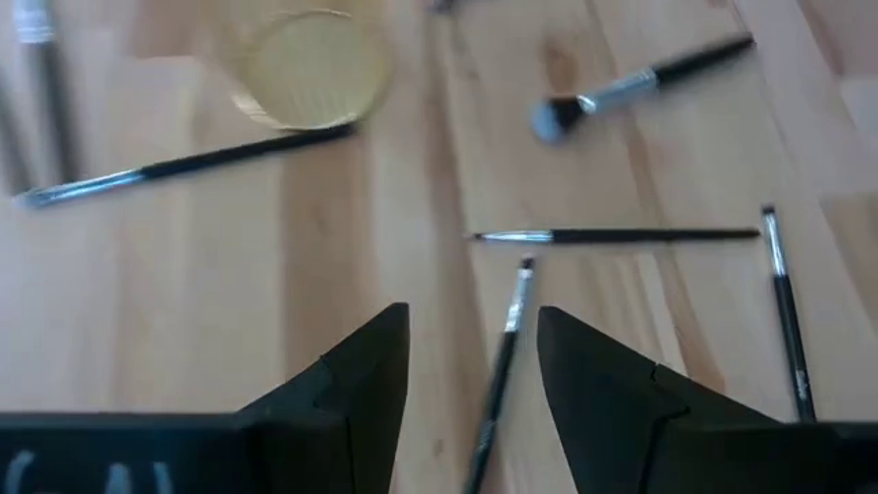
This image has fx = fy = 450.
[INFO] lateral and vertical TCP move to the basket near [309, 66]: left: 3.1 inches, up: 2.6 inches
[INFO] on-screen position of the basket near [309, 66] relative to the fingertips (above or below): above
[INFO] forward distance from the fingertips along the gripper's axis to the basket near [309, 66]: 5.9 inches
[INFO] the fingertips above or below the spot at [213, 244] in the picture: below
